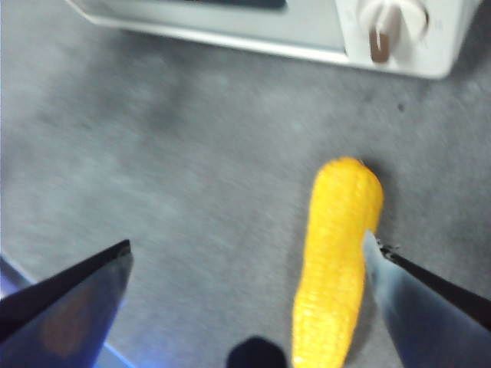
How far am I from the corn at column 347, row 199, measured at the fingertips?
Approximately 10.2 centimeters.
